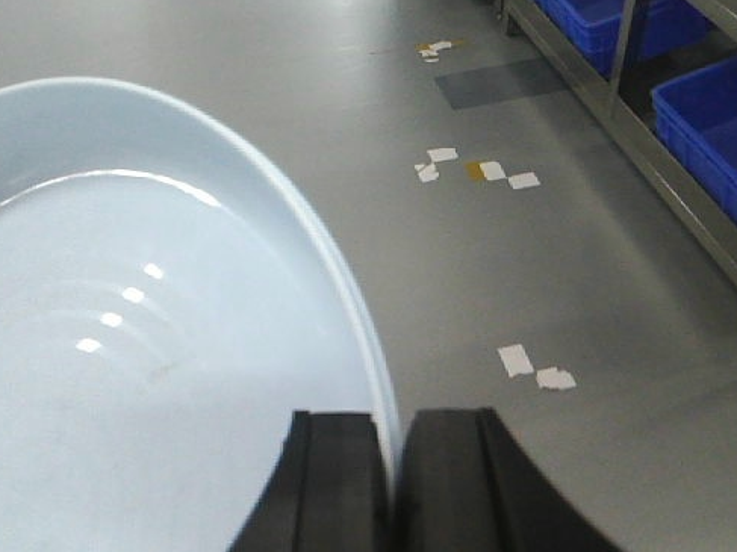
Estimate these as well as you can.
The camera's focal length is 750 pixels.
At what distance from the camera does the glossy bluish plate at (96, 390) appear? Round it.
7 inches.
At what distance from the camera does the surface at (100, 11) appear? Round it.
96 inches.
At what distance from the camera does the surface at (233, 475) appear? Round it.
7 inches.
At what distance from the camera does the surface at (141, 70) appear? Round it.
85 inches.
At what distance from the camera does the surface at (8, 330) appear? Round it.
7 inches.
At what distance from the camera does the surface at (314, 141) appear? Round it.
74 inches.
